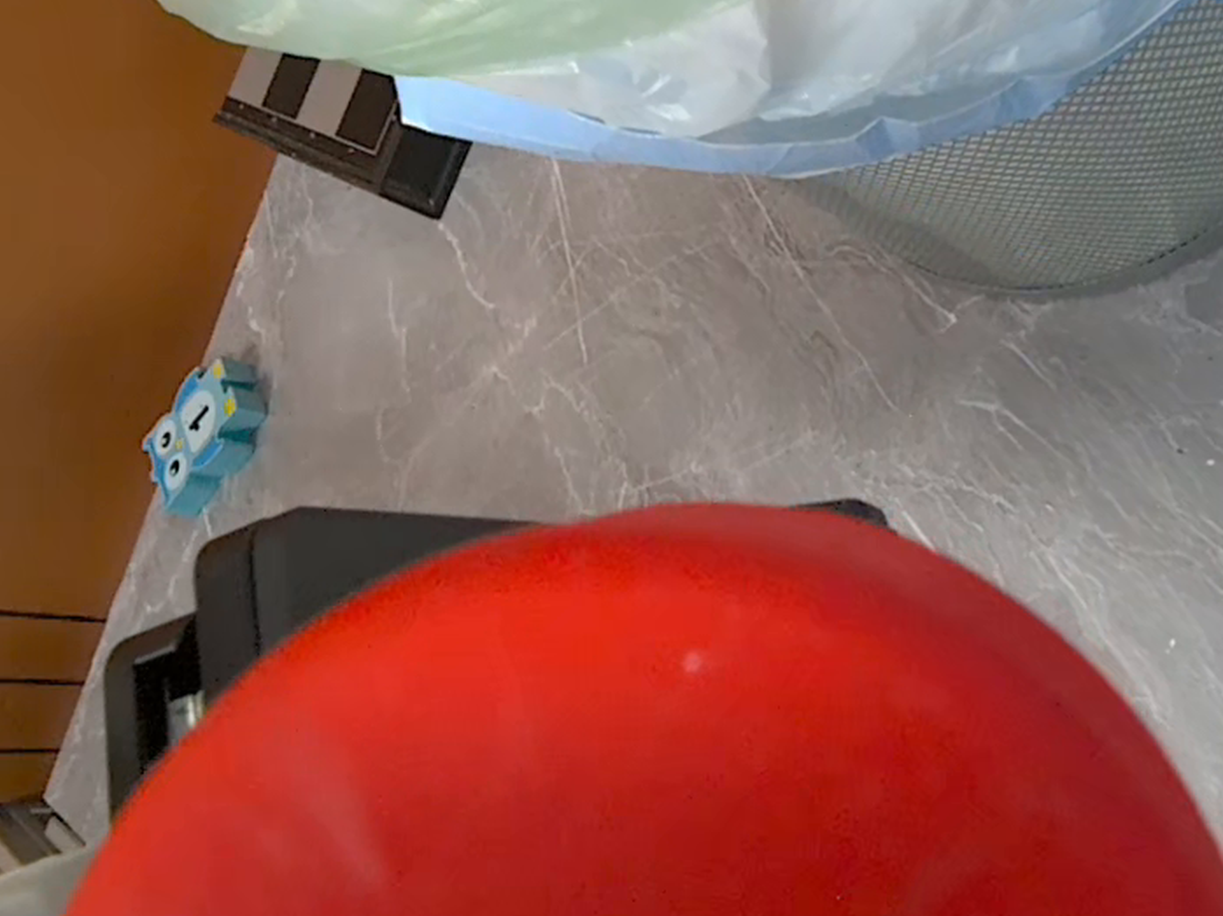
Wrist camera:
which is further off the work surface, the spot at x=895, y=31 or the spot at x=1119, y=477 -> spot at x=895, y=31
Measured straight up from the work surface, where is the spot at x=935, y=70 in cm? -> 18.6
